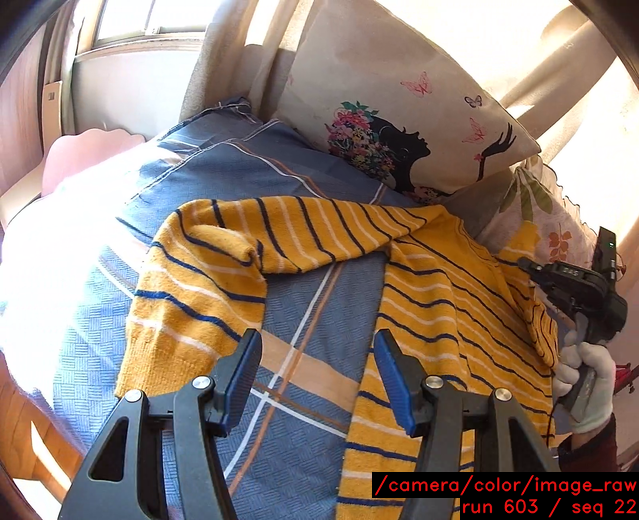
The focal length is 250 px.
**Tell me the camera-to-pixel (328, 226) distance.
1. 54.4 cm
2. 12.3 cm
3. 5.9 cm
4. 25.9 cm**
4

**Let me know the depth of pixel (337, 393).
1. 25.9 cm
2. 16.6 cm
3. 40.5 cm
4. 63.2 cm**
2

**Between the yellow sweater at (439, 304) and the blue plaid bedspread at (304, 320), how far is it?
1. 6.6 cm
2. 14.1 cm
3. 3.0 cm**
2

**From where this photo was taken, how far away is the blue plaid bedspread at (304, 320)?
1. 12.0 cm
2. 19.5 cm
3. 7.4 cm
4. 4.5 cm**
2

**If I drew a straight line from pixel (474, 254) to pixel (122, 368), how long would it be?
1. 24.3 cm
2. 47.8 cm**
2

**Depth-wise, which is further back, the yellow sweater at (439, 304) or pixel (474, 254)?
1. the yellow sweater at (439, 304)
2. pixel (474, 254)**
2

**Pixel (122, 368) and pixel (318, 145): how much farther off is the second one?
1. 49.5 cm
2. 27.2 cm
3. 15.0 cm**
2

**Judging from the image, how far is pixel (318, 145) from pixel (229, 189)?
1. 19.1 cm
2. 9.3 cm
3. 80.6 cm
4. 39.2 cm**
1

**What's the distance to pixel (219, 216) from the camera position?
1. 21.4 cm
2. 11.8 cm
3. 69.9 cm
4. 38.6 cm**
1

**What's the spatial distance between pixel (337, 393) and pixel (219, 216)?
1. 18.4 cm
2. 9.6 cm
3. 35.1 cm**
1

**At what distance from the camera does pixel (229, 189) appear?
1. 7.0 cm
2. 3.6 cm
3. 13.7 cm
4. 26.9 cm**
4

